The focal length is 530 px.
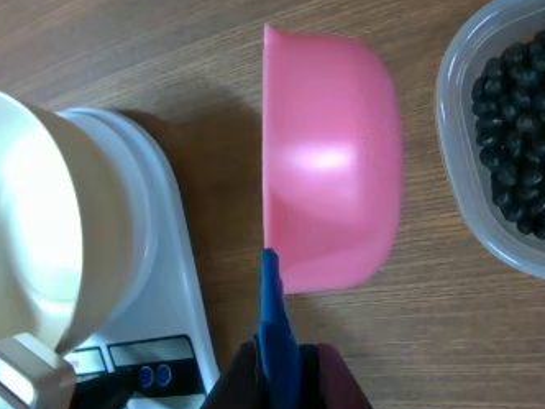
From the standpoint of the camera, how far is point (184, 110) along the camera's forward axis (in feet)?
1.155

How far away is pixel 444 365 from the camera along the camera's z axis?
0.289m

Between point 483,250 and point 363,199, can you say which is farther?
point 483,250

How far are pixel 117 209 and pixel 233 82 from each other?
108mm

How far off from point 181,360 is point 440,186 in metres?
0.188

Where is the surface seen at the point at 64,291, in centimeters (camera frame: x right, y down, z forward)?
(-13.3, 5.5, 34.9)

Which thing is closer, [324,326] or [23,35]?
[324,326]

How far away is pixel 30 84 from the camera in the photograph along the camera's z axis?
0.411 m

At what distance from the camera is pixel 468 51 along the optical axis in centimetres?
21.0

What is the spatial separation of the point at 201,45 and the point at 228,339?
0.190 metres

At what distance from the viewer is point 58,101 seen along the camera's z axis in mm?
400

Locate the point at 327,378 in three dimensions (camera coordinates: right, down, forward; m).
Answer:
(0.008, 0.025, 0.078)

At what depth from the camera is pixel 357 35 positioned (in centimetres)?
29.9

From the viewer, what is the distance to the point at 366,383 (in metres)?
0.308

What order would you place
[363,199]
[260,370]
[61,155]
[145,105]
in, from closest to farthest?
[260,370], [363,199], [61,155], [145,105]

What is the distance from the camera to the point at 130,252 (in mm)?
310

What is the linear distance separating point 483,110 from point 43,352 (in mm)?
232

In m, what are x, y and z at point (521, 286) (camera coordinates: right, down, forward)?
(0.127, 0.042, 0.270)

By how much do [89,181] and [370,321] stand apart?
0.559 ft

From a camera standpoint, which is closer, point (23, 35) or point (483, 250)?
point (483, 250)

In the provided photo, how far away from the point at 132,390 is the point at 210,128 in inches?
6.86

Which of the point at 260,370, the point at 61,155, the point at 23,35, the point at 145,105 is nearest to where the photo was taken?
the point at 260,370

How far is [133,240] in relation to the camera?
312 millimetres
